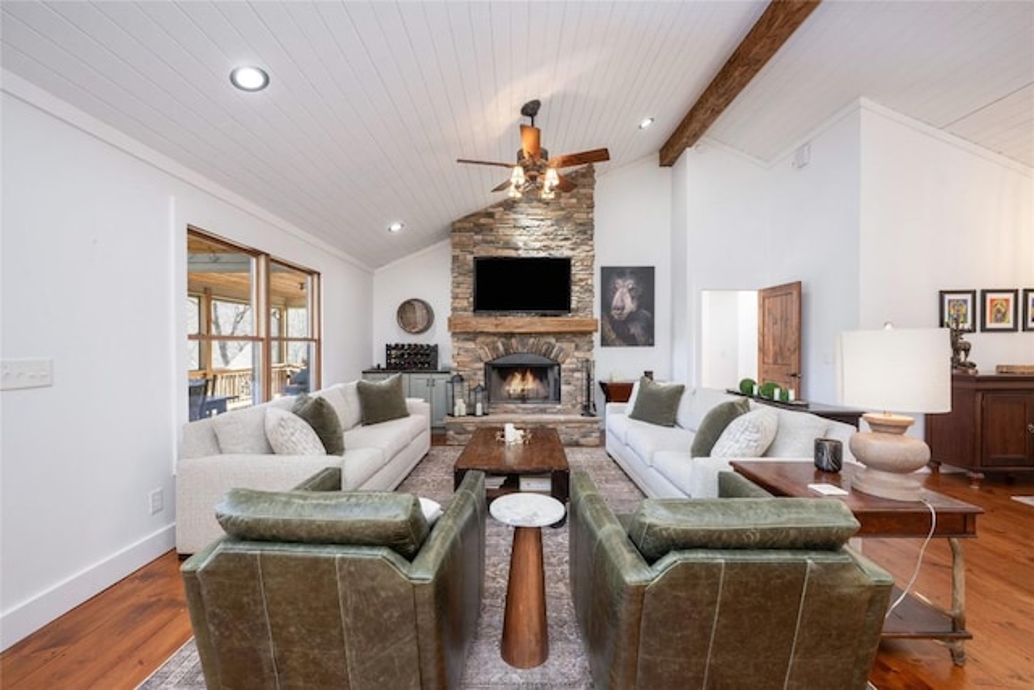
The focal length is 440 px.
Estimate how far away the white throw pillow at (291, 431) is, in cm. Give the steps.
Endpoints: (267, 408), (326, 454)
Actual size ≈ 44.7 cm
Apparent size = √((326 - 267)² + (454 - 408)²) = 75 px
Depth = focal length · actual size / apparent size = 440 · 44.7 / 75 = 262.2 cm
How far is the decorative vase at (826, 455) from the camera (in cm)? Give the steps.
Endpoints: (828, 438), (828, 473)
Actual size ≈ 16.6 cm
Apparent size = 473 - 438 = 35 px
Depth = focal length · actual size / apparent size = 440 · 16.6 / 35 = 208.7 cm
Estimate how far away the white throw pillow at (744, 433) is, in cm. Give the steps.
Endpoints: (710, 456), (774, 410)
Actual size ≈ 45.7 cm
Apparent size = √((774 - 710)² + (456 - 410)²) = 79 px
Depth = focal length · actual size / apparent size = 440 · 45.7 / 79 = 254.5 cm
